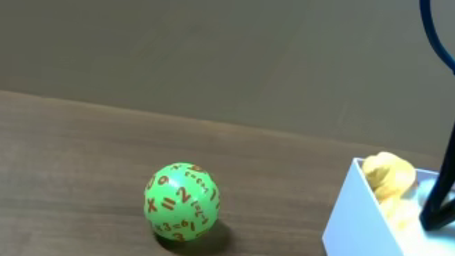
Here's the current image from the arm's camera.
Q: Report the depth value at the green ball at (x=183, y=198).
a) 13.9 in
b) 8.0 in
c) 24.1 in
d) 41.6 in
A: a
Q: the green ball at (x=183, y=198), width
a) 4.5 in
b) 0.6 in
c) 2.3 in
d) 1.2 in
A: c
